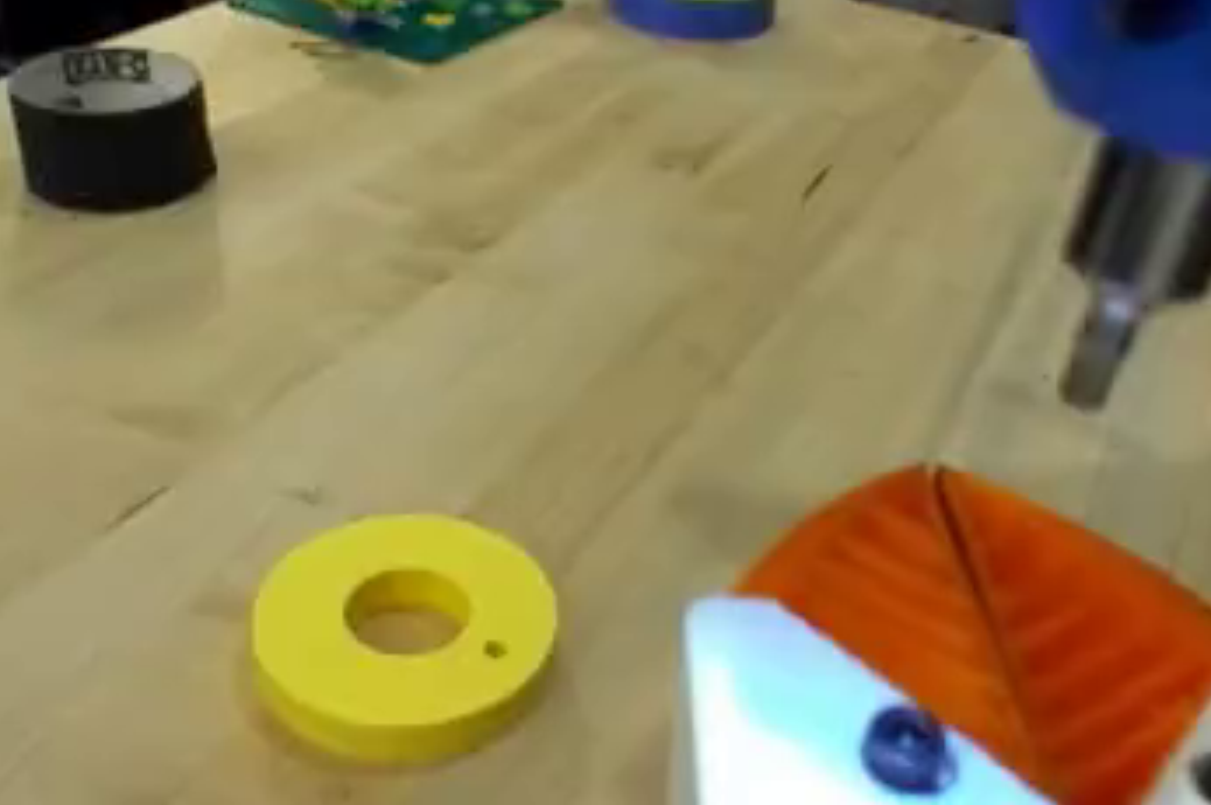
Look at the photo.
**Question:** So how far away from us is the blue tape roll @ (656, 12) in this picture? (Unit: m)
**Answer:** 0.845 metres

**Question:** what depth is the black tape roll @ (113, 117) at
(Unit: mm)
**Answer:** 557 millimetres

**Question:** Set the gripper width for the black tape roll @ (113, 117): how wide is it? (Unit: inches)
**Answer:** 3.2 inches

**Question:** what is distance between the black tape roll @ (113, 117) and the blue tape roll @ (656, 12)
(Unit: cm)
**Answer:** 40.4 centimetres

